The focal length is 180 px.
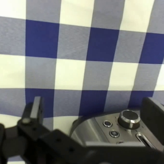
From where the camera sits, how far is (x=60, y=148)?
85mm

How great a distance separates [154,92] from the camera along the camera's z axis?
299 mm

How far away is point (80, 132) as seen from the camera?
237 mm

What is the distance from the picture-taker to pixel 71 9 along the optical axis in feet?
0.698

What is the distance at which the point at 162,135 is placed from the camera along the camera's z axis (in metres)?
0.139

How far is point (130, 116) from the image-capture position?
0.235m

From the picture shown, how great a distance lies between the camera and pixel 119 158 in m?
0.090

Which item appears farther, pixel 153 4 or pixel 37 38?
pixel 153 4

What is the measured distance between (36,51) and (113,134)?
0.138 meters

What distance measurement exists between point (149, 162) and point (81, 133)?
5.92 inches

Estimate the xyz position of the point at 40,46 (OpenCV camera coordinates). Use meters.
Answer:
(-0.052, -0.044, 0.217)

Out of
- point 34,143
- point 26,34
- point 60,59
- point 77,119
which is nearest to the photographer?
point 34,143

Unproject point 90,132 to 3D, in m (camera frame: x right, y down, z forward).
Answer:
(0.010, 0.063, 0.228)

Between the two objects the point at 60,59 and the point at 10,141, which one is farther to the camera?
the point at 60,59

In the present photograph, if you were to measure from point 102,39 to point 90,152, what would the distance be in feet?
0.594

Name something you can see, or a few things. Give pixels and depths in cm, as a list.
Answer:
- round knob (129,119): 23.0 cm

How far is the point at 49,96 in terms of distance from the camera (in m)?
0.245

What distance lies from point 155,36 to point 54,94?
0.161 m
